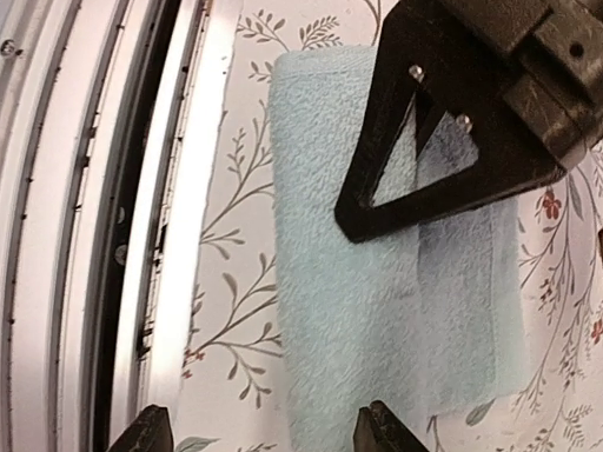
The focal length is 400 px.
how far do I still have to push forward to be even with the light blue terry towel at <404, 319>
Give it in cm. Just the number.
4.6
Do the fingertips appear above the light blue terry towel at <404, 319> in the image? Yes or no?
No
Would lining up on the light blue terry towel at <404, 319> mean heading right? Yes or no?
Yes
